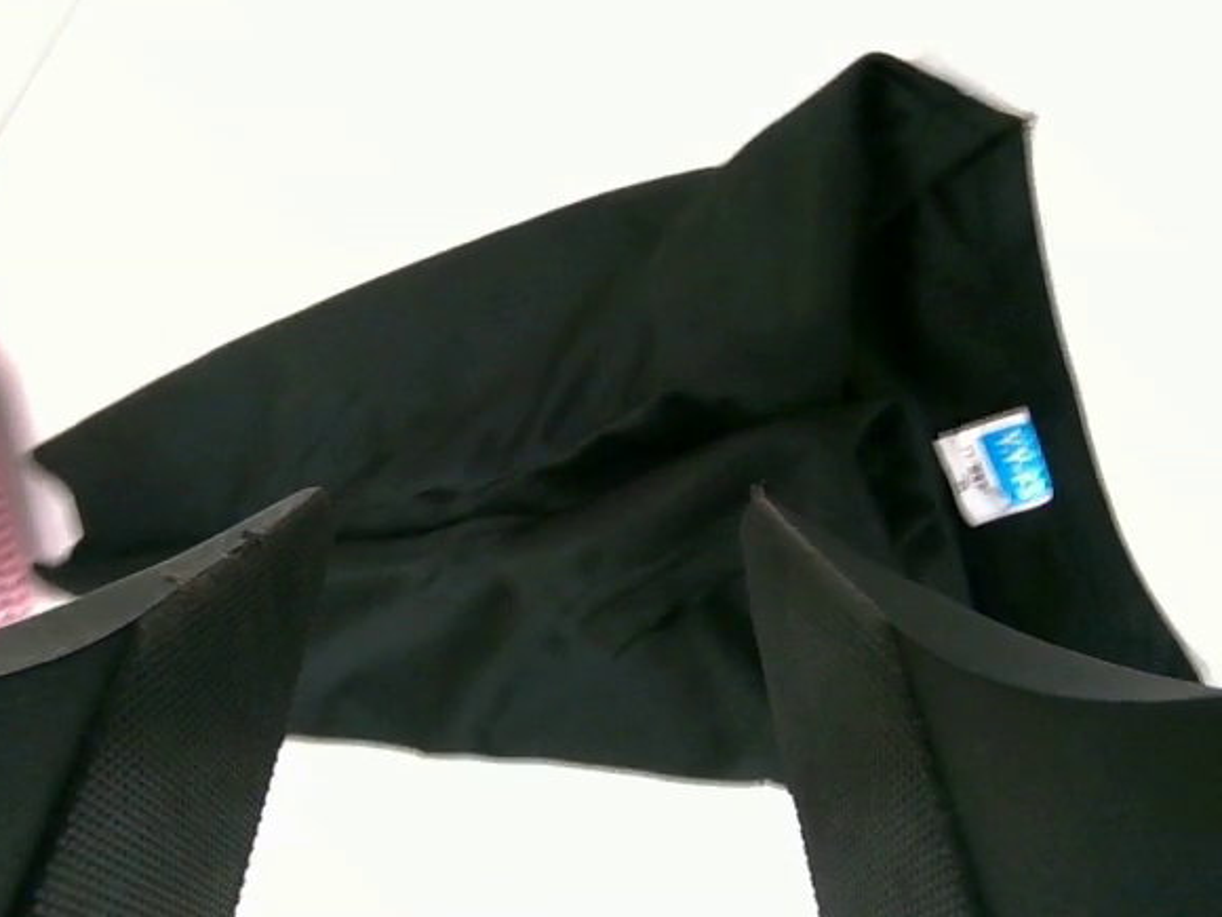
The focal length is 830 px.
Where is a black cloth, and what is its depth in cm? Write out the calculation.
Pixel: (540, 416)
Opposite edges: (503, 231), (669, 771)
Size in pixels = √((669 − 503)² + (771 − 231)²) = 565 px
Physical size ≈ 20.7 cm
Depth = focal length × physical size / size in pixels = 830 × 20.7 / 565 = 30.4 cm
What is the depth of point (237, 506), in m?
0.426
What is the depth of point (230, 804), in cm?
10.7
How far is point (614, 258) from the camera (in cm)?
28.4
